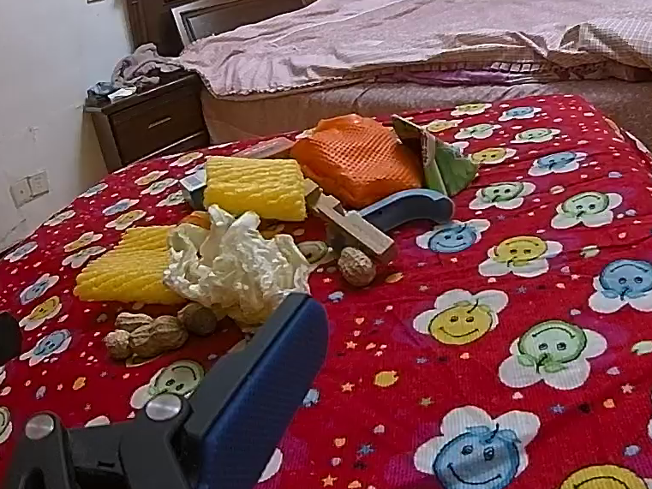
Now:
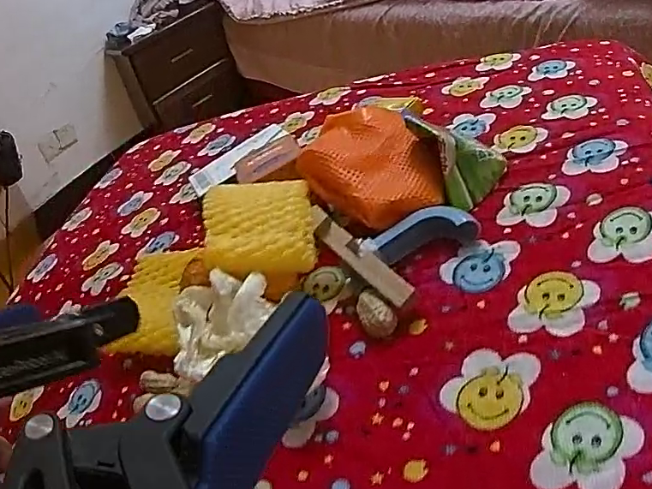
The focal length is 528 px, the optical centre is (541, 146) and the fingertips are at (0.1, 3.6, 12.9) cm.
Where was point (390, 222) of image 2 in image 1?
[373, 199]
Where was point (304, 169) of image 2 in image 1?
[297, 156]
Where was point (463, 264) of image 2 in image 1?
[437, 235]
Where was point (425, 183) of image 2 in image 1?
[407, 171]
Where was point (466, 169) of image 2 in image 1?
[443, 164]
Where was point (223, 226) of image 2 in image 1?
[224, 177]
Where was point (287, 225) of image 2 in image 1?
[283, 180]
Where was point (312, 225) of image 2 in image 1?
[305, 188]
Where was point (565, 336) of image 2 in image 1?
[531, 277]
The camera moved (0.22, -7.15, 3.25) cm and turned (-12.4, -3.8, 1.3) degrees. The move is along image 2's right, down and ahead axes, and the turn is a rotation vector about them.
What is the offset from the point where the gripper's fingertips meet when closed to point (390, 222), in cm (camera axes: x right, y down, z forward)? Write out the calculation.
In image 1: (373, 199)
Lens distortion: small
With the camera's turn undone = (373, 199) rotated by (12.4, 3.8, -1.3) degrees = (411, 88)
Shift in y = 88 - 222 = -134 px
Pixels from centre = 88 - 146 = -58 px
Depth = (focal length * move down - pixels from centre * move ahead) / shift = (528 * (-7.15) - (-58) * 3.25) / (-134) = (-3775.2 - (-188.5)) / (-134) = -3586.7 / (-134) = 26.8 cm
Right of the camera: about -8.0 cm
Down from the camera: about 4.0 cm
Offset = (right, down, depth) - fingertips = (-8.0, 4.0, 26.8) - (0.1, 3.6, 12.9) = (-8.1, 0.4, 13.9) cm
Between the fingers? no
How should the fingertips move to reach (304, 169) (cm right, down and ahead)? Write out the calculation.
In image 1: (297, 156)
Lens distortion: significant, but it mostly cancels in the depth
With the camera's turn undone = (297, 156) rotated by (12.4, 3.8, -1.3) degrees = (333, 47)
Shift in y = 47 - 169 = -122 px
Pixels from centre = 47 - 146 = -99 px
Depth = (focal length * move down - pixels from centre * move ahead) / shift = (528 * (-7.15) - (-99) * 3.25) / (-122) = (-3775.2 - (-321.75)) / (-122) = -3453.45 / (-122) = 28.3 cm
Right of the camera: about -13.7 cm
Down from the camera: about 1.3 cm
Offset = (right, down, depth) - fingertips = (-13.7, 1.3, 28.3) - (0.1, 3.6, 12.9) = (-13.8, -2.3, 15.4) cm
Between the fingers? no
